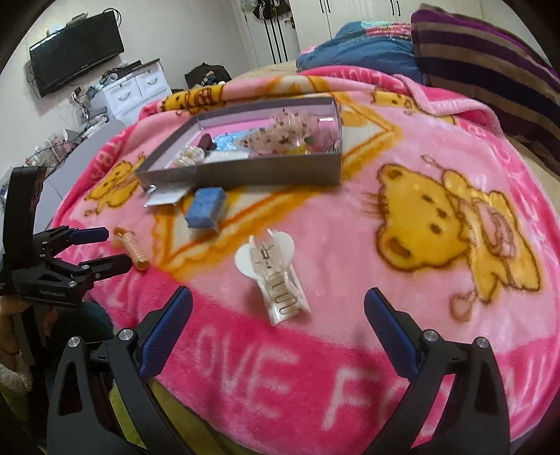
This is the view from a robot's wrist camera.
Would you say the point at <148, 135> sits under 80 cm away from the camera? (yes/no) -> yes
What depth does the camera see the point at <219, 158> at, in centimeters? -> about 27.2 cm
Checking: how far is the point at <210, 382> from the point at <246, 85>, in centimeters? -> about 59.1 cm
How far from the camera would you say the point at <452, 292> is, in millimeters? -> about 117 mm
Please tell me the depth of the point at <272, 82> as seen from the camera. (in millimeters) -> about 445 mm
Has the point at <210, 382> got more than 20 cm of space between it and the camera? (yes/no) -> no
